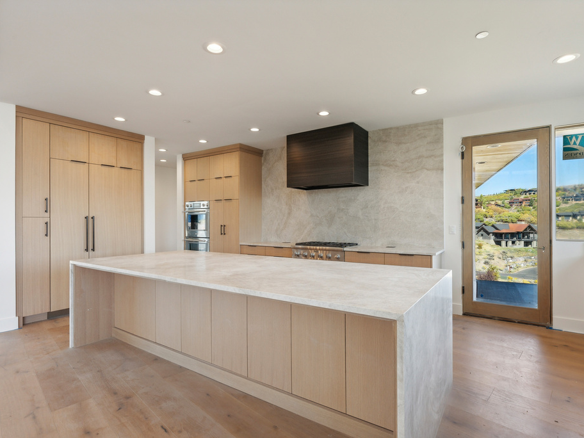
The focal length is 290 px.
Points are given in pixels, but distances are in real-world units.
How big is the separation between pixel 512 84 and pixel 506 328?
2490 mm

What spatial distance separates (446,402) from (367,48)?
2471 mm

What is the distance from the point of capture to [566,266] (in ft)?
10.0

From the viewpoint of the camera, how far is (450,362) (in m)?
1.84

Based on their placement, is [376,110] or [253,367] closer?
[253,367]

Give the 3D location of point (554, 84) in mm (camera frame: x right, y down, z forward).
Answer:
(2486, -1278, 2726)

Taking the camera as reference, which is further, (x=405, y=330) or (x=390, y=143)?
(x=390, y=143)

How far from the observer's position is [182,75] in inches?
103

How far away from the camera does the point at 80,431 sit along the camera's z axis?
63.7 inches

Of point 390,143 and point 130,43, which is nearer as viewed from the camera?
point 130,43

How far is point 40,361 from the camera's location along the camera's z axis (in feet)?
8.15

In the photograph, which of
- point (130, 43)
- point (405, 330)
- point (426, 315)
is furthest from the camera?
point (130, 43)

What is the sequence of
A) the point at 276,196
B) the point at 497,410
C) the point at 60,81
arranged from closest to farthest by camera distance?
the point at 497,410, the point at 60,81, the point at 276,196

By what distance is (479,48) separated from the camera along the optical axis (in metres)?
2.14

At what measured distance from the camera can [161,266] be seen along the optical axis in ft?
7.01

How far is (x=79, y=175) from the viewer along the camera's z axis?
3910 mm

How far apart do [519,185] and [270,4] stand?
3307 mm

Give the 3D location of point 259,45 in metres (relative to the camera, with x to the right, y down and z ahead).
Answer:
(-0.23, -1.26, 2.15)

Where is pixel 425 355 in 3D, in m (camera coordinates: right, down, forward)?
(0.57, 0.58, 1.25)

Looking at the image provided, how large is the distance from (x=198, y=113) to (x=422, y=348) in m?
3.41

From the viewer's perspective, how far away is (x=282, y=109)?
340cm

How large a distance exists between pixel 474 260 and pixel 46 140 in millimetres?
5393

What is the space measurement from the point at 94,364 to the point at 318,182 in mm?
3110
